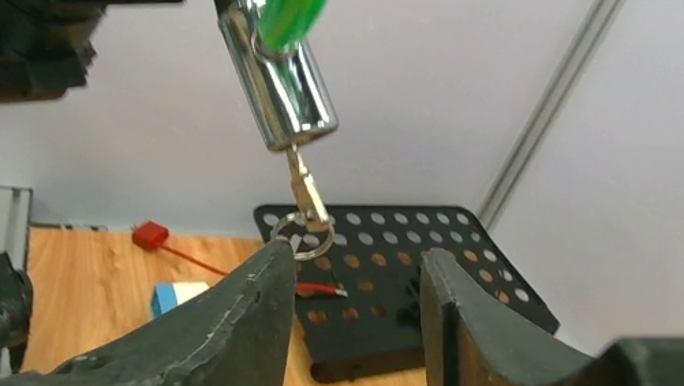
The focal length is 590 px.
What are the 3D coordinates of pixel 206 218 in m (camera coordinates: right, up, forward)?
(-0.195, -0.038, 0.870)

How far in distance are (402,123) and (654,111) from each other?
1.177 feet

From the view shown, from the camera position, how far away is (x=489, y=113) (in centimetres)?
93.3

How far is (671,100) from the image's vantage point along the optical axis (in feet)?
2.523

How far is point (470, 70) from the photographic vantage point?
0.870m

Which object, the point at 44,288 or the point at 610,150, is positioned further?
the point at 610,150

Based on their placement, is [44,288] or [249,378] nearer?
[249,378]

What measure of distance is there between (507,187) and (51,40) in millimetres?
857

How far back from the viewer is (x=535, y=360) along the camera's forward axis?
0.073 meters

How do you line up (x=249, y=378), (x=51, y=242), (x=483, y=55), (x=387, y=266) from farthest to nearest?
(x=483, y=55) → (x=387, y=266) → (x=51, y=242) → (x=249, y=378)

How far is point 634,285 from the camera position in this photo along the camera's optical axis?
79.4 cm

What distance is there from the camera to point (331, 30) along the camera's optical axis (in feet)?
2.499

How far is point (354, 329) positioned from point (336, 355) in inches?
2.01

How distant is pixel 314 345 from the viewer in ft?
2.129

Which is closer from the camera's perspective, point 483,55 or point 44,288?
point 44,288

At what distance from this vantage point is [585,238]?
87.7cm

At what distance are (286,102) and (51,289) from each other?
591 mm

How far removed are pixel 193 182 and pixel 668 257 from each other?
65.2cm

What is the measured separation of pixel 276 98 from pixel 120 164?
2.234ft

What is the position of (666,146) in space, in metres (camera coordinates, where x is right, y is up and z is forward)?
(0.444, 0.063, 0.769)

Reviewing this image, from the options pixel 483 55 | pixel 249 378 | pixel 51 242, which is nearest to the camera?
pixel 249 378

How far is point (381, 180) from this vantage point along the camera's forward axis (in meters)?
0.939

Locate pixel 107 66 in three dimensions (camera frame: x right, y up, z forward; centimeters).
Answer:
(-27.3, 14.9, 70.0)
